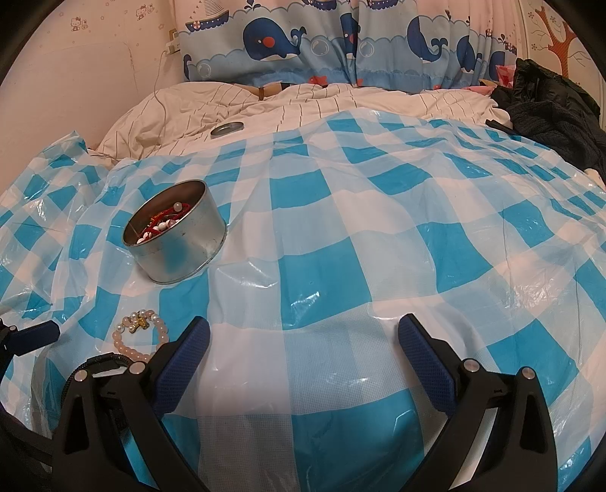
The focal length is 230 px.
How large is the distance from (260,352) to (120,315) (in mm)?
145

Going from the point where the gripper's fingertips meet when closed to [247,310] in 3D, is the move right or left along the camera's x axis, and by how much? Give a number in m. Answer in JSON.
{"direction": "left", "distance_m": 0.037}

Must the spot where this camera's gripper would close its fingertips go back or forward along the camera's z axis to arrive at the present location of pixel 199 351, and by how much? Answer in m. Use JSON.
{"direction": "back", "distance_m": 0.034}

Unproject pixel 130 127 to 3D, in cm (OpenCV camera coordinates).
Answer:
(-55.7, -40.9, 50.7)

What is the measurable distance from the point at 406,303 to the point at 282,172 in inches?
7.37

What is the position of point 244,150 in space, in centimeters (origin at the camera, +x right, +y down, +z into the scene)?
(-11.1, -19.6, 39.7)

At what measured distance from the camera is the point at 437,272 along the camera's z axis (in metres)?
0.14

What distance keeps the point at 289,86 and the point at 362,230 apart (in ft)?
2.86

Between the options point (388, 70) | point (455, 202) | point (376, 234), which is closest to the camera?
point (376, 234)

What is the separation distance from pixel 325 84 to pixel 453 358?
1026 millimetres

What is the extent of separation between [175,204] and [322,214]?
0.16 m

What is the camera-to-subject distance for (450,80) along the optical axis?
673mm

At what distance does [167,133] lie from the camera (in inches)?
24.76

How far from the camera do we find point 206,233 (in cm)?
18.4

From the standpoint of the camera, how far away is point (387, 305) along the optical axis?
0.12m

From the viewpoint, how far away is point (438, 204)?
17.8 centimetres

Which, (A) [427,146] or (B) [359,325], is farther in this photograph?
(A) [427,146]

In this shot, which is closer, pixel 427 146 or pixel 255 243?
pixel 255 243

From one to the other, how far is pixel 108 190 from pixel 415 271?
0.45 meters

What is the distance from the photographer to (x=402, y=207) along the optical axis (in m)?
0.18

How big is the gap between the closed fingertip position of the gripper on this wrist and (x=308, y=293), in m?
0.02

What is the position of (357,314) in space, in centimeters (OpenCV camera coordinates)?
(2.9, 3.3, 12.2)

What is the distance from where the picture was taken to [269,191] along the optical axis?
8.78 inches

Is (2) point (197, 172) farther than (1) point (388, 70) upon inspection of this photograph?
No

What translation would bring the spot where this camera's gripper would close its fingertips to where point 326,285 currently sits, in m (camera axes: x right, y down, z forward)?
(0.013, -0.018, 0.015)

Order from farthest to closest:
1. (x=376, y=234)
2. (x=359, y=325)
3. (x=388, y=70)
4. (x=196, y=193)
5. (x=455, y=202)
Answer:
(x=388, y=70), (x=196, y=193), (x=455, y=202), (x=376, y=234), (x=359, y=325)

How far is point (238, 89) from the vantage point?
77.2 cm
